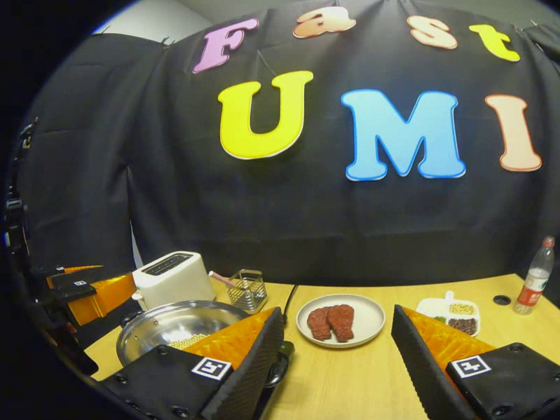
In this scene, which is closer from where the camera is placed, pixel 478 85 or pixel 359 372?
pixel 359 372

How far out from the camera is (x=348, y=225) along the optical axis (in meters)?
0.633

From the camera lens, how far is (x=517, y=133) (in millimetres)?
363

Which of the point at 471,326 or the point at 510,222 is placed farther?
the point at 510,222

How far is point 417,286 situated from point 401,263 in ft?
0.313

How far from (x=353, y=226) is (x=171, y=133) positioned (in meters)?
0.787

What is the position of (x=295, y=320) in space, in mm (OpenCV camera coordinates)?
(23, 303, 495)

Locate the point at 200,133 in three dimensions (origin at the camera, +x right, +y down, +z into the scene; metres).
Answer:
(-0.307, -0.308, 0.750)

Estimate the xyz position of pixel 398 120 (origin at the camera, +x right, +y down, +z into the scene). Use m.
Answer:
(0.316, -0.296, 0.527)

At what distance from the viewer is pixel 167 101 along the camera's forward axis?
778 millimetres

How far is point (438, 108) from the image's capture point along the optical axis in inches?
18.65

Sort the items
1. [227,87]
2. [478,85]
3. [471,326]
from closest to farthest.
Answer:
[471,326]
[478,85]
[227,87]

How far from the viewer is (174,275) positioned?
46.9 centimetres

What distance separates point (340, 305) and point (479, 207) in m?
0.522

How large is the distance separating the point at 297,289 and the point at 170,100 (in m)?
0.965

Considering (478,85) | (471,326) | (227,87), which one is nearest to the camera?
(471,326)

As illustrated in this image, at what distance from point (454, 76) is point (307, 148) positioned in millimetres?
560

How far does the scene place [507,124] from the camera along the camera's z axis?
1.236ft

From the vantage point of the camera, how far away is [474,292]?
41.4cm

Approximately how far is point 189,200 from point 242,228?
24.1 cm

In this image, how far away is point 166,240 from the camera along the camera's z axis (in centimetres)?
82.7

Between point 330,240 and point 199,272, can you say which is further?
point 330,240

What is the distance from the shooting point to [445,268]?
0.536m
